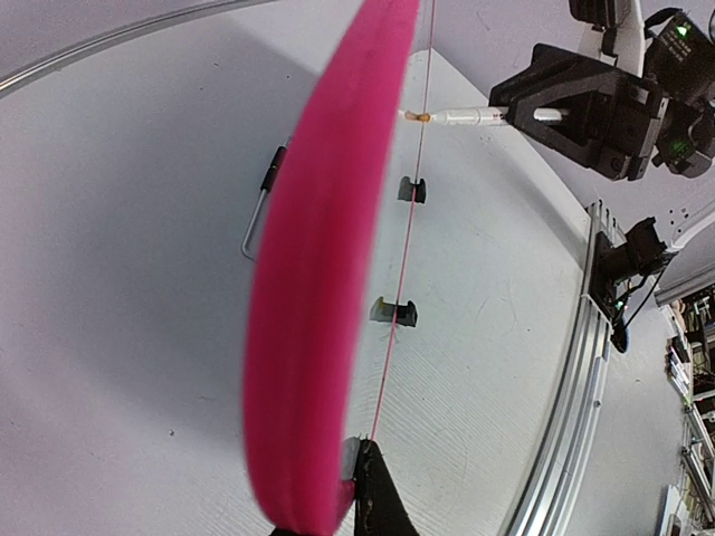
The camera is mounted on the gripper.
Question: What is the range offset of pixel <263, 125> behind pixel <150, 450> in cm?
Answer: Depth difference is 17.5 cm.

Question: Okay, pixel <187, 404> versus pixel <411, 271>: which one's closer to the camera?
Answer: Pixel <187, 404> is in front.

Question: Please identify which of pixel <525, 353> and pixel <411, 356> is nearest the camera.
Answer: The closer one is pixel <411, 356>.

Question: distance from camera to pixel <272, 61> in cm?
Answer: I'd estimate 45.5 cm.

